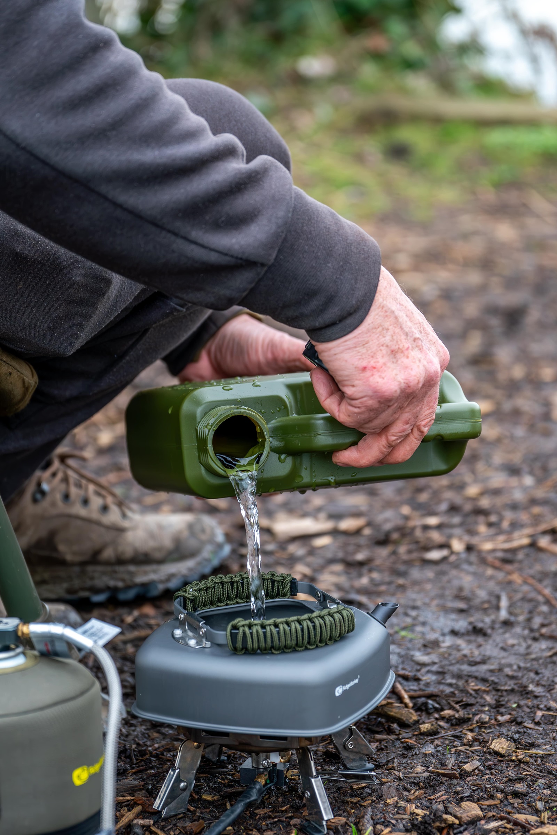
Seen from the camera, the boot sole at (124, 577) lies further off than point (45, 666) by about 375 mm.
The image puts the hiking boot at (105, 539) at a depth of 964 mm.
Point (227, 587) is at a depth of 692 mm.
The distance from the camera to point (381, 408) is 683 mm.
The camera sees point (187, 277) at a depth of 624 mm.
The estimated distance from the hiking boot at (105, 539) to the boot sole at (124, 577) is 34 mm.
